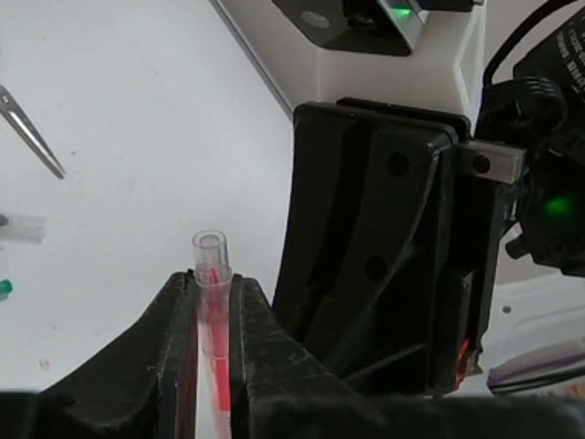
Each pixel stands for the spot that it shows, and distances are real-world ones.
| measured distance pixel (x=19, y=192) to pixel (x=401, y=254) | 32.1 cm |
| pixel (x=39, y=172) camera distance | 43.2 cm |
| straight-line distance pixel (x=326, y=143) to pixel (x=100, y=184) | 32.0 cm |
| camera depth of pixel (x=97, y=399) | 7.2 cm |
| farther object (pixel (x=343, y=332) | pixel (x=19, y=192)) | pixel (x=19, y=192) |
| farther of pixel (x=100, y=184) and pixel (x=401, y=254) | pixel (x=100, y=184) |
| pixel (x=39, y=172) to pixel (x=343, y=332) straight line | 32.5 cm |
